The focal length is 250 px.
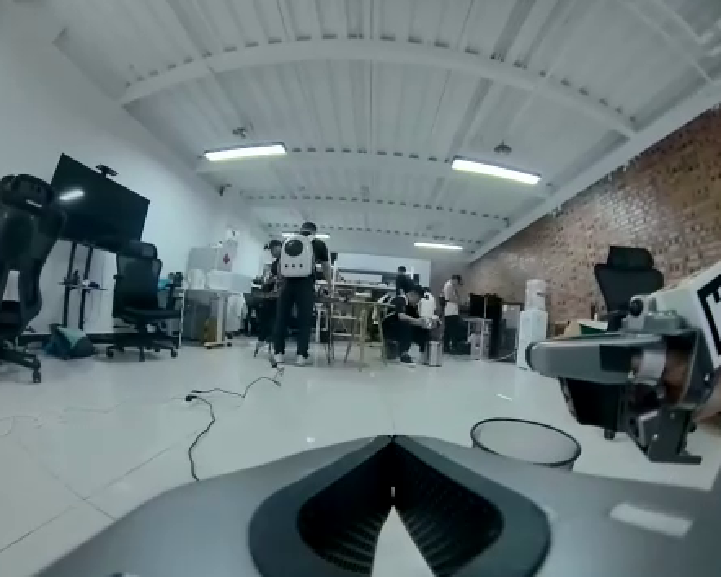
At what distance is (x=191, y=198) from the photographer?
3.711 meters

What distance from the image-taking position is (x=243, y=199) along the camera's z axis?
5106 millimetres

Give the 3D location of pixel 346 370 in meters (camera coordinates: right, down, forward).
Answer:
(-0.148, 0.803, 2.333)

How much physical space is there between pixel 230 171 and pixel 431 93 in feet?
11.574

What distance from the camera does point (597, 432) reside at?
772 mm

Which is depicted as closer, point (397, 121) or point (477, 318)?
point (397, 121)

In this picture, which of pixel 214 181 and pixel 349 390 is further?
pixel 214 181

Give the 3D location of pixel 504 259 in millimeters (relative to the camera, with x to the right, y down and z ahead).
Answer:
(2888, -645, 4489)

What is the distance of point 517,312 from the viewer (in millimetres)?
3551

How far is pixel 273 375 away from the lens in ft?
6.334

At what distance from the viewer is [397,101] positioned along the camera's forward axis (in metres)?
2.469

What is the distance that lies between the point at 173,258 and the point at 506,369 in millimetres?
5098

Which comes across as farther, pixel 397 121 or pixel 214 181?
pixel 214 181

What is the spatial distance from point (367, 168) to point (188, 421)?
3600mm

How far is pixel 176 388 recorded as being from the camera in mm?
1284

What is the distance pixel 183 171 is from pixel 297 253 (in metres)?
2.919

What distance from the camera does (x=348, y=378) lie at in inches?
78.65
